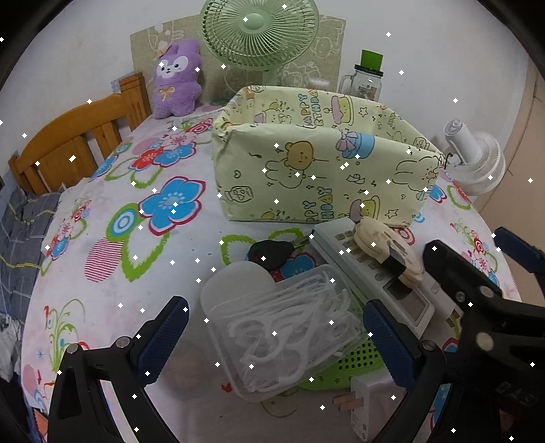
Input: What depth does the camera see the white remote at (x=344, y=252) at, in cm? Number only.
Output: 15.5
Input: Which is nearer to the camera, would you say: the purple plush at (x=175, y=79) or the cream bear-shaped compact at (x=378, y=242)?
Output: cream bear-shaped compact
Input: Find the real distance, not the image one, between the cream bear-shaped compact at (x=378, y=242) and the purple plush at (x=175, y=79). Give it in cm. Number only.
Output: 53.5
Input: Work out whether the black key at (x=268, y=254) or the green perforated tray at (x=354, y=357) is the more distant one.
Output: black key
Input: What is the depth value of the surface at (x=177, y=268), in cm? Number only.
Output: 17.1
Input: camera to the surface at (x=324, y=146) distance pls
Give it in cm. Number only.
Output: 13.8
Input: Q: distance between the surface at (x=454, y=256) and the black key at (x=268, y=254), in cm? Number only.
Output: 14.0
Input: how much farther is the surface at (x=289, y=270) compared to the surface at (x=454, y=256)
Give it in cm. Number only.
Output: 10.1
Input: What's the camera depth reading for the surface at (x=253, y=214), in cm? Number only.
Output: 19.9
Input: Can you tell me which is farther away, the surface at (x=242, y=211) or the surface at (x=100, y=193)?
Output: surface at (x=100, y=193)
